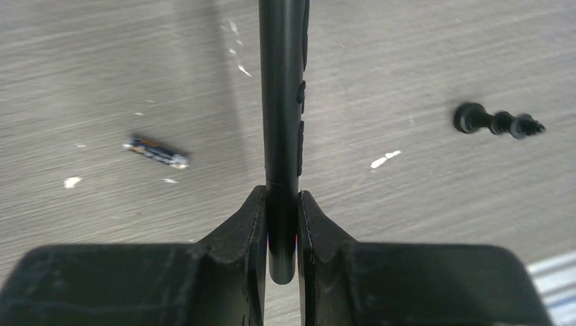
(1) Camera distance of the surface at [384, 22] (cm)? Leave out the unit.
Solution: 21.1
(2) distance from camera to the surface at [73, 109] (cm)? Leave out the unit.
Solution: 19.1
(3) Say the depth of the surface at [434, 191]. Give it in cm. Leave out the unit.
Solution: 25.7
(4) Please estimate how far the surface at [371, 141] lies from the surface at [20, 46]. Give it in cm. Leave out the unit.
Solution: 24.2
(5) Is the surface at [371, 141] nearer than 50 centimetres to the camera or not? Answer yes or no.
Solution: yes
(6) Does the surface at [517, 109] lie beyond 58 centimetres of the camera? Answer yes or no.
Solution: no
